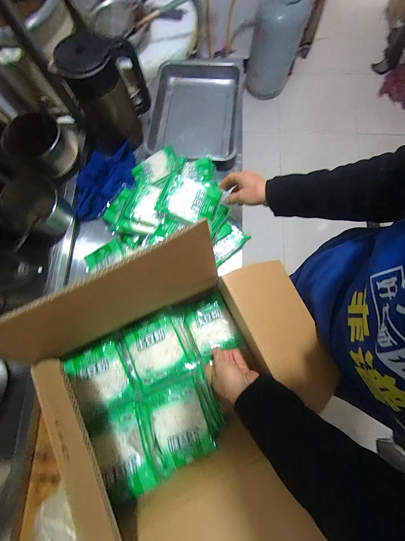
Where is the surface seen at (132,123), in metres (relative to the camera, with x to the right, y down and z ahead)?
(-0.223, -0.468, 0.644)

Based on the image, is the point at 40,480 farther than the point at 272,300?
Yes

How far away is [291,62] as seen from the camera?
5.415 feet

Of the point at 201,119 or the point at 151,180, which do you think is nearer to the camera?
the point at 151,180

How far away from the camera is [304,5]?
125.9 cm

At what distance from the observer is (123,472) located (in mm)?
376

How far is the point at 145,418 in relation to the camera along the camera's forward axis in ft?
1.355

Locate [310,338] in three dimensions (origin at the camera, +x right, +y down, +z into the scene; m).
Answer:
(0.213, 0.134, 0.398)

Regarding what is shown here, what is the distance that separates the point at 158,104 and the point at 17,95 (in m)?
0.510

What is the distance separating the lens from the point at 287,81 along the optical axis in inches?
64.04

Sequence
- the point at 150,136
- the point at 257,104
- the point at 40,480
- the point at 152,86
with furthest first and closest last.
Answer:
the point at 257,104, the point at 152,86, the point at 150,136, the point at 40,480

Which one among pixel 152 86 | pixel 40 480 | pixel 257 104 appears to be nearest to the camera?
pixel 40 480

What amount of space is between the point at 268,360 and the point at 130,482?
1.098 feet

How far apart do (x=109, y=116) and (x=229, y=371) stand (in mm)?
755

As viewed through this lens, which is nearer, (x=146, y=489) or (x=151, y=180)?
(x=146, y=489)

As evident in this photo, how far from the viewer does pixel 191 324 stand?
1.683 feet

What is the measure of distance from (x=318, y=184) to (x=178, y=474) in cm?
63.4

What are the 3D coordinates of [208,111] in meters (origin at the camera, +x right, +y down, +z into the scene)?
(0.020, -0.563, 0.715)

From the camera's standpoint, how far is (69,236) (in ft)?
2.012

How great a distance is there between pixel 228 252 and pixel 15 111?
96.3 cm

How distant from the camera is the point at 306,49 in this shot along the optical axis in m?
1.663

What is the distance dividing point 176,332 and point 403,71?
8.462 ft

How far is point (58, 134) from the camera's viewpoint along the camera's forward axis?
58.9 centimetres
